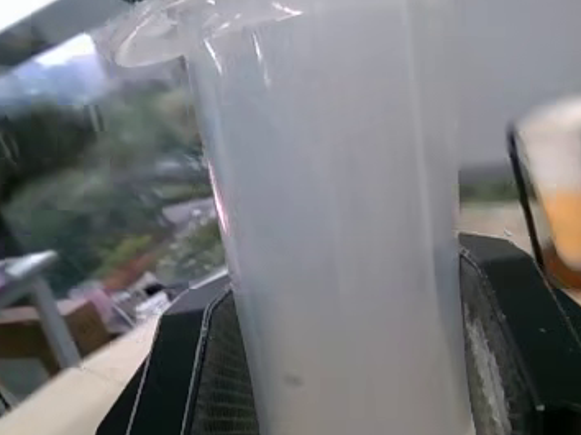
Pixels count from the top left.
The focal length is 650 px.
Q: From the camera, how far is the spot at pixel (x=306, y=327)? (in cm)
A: approx. 8.6 centimetres
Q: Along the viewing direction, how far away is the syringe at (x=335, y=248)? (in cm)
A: approx. 8.3 centimetres
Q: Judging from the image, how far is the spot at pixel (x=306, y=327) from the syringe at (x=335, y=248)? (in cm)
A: approx. 1.2 centimetres
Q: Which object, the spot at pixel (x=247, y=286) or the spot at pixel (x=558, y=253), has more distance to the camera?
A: the spot at pixel (x=558, y=253)
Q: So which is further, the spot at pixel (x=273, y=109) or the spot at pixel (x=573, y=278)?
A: the spot at pixel (x=573, y=278)
